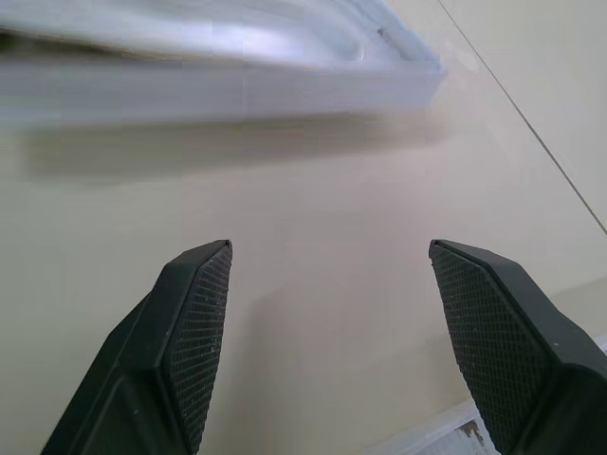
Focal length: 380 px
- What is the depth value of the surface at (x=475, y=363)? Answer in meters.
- About 0.077 meters
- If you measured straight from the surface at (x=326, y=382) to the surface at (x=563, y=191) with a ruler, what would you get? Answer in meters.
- About 0.184 meters
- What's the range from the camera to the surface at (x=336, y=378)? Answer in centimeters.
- About 11.4 centimeters
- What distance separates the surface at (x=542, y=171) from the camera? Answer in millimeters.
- About 214 millimeters
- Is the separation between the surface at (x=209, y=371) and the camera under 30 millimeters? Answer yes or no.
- No
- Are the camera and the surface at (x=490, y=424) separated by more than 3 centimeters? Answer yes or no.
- Yes
